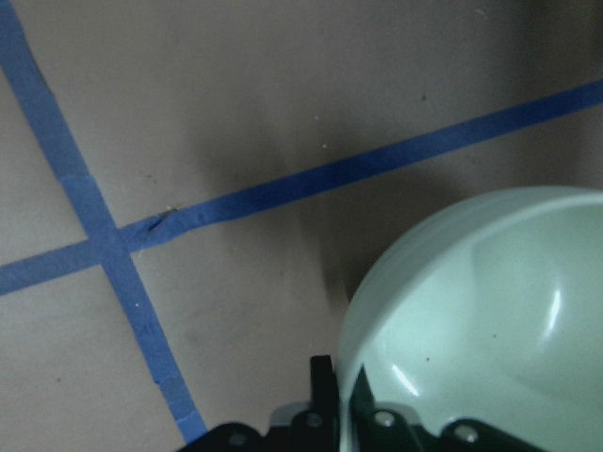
Measured from the camera, the closer of the spot at pixel <399, 296> and the spot at pixel <208, 363> is the spot at pixel <399, 296>.
The depth of the spot at pixel <571, 262> is 16.1 centimetres.
The range from the camera to the spot at pixel <49, 425> is 16.9 centimetres.
The spot at pixel <226, 270> is at a depth of 16.5 centimetres.
Measured from the camera, the spot at pixel <483, 112> is 17.0 centimetres away.
The distance from the camera to the spot at pixel <187, 78> is 13.7 centimetres.
Straight-line distance, the spot at pixel <399, 296> to the spot at pixel <187, 78>: 9.4 centimetres.
